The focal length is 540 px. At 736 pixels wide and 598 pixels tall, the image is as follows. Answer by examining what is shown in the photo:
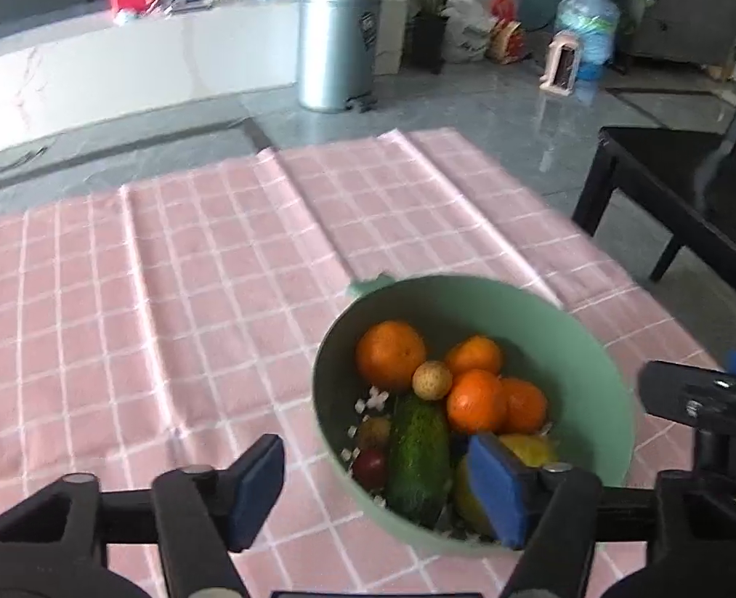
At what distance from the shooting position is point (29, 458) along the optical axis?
32.2 cm

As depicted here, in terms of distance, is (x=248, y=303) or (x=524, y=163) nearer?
(x=248, y=303)

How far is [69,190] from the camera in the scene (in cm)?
126.0

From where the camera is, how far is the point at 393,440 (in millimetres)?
310

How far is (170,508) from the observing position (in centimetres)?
8.2

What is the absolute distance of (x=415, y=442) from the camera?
0.298 m

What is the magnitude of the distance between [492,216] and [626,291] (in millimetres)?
167

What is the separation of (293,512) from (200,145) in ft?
4.379

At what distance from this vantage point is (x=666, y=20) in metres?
2.272

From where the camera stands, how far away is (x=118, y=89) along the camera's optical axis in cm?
149.5

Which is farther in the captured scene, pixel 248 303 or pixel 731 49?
pixel 731 49

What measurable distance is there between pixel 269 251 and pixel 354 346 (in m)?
0.190

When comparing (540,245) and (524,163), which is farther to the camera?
(524,163)

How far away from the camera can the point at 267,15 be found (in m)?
1.575

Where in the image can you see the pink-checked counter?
(82, 304)

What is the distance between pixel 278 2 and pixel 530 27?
1.417 metres

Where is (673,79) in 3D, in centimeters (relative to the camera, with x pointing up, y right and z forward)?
(129.7, 177.3, 261.8)

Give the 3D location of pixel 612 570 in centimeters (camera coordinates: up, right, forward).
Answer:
(-18.1, 16.4, 30.5)
